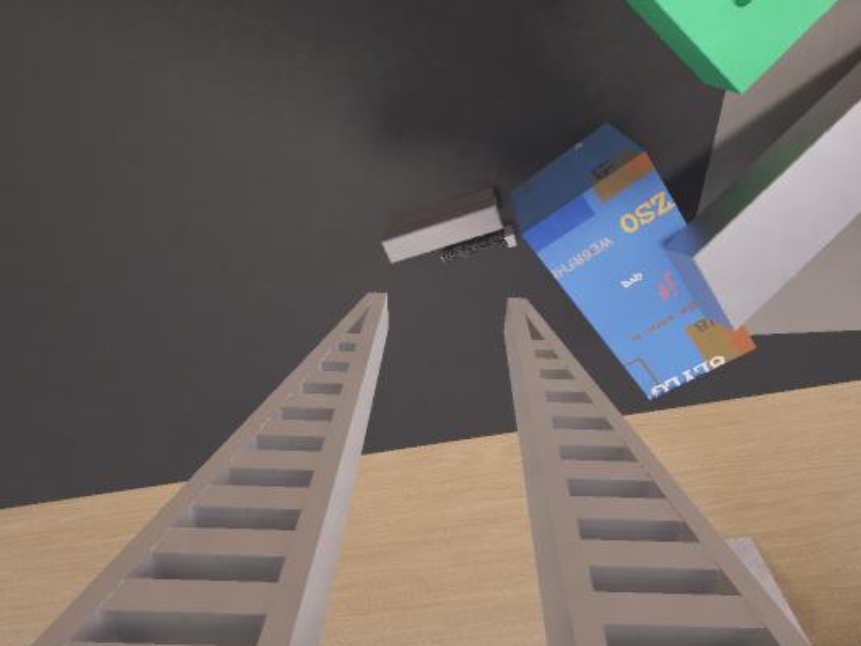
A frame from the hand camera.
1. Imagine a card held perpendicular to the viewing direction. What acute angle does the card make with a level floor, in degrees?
36
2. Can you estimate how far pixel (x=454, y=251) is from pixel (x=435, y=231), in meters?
0.031
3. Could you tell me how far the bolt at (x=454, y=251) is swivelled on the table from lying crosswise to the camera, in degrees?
20
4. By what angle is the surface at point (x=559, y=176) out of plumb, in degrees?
0
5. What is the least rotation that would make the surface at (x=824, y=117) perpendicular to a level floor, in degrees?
1
